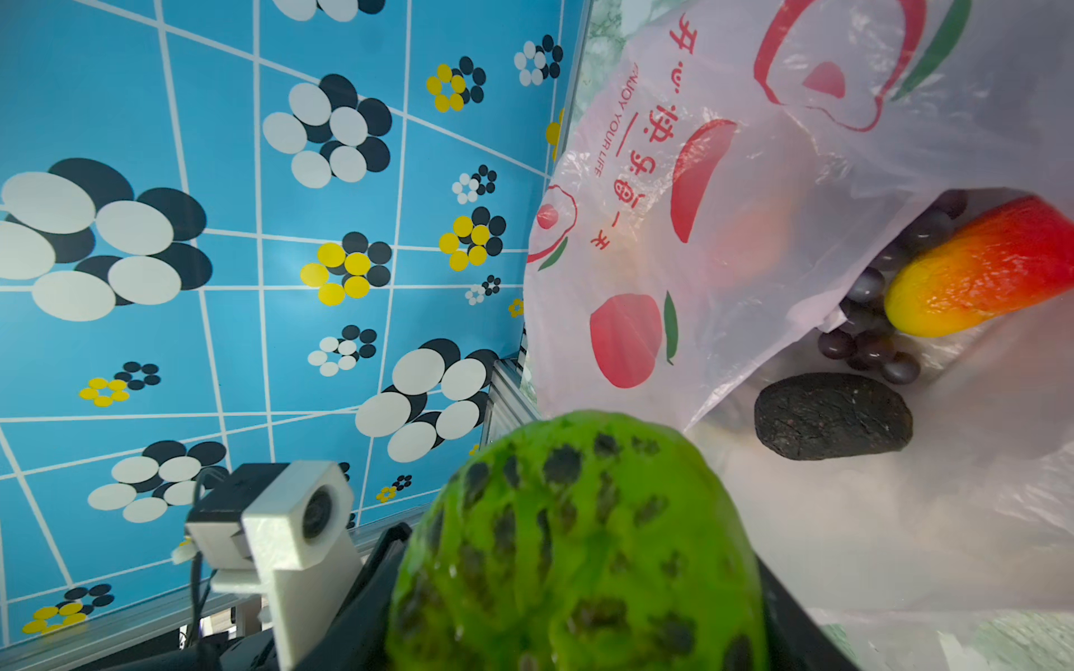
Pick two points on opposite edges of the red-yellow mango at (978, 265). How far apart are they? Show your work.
Physical span ≈ 4.2 cm
Opposite edges: (963, 227), (999, 315)
Span in pixels = sqrt((999 - 963)^2 + (315 - 227)^2) = 95 px
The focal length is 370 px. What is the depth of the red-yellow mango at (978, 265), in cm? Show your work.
Depth = focal length * physical span / span in pixels = 370 * 4.2 / 95 = 16.4 cm
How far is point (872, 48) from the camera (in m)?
0.122
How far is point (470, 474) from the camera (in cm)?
7.0
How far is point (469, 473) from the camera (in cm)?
7.1
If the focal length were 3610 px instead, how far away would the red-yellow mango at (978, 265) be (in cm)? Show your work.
Depth = focal length * physical span / span in pixels = 3610 * 4.2 / 95 = 159.6 cm
